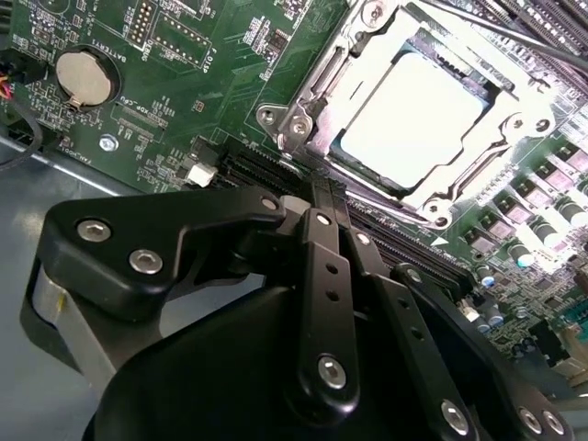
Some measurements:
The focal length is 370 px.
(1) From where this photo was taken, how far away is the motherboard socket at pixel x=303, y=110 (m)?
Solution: Approximately 0.138 metres.
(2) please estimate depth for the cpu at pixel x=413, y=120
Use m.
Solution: Maybe 0.137 metres.
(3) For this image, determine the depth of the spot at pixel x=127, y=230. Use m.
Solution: 0.076 metres from the camera.
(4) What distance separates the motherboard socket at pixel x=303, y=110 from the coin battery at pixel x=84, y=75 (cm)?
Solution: Somewhere around 8.3 centimetres.
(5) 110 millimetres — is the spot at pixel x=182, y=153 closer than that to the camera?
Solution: nope
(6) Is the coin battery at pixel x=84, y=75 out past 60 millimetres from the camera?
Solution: yep
